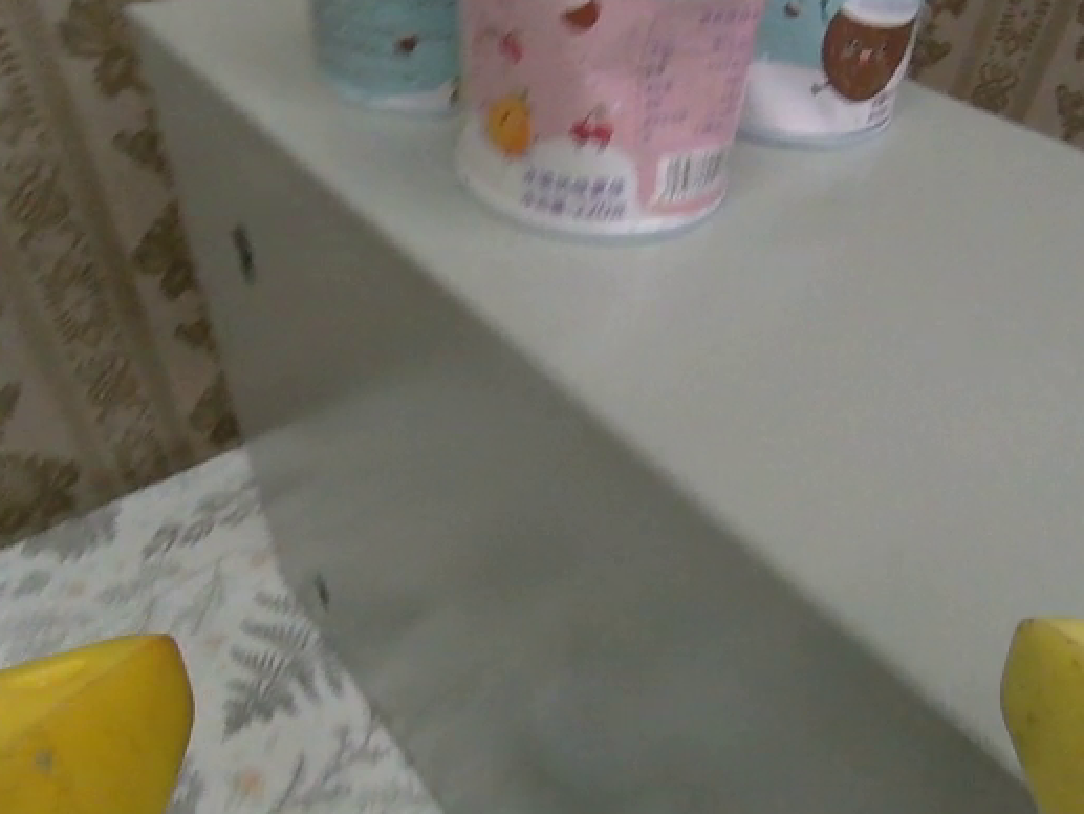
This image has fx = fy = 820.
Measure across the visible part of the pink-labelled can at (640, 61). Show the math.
Actual size ≈ 6.7 cm
Edges: (462, 61), (749, 61)
Size in the image = 749 − 462 = 287 px
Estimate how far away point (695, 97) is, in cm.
18.6
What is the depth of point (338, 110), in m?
0.242
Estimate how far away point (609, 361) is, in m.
0.167
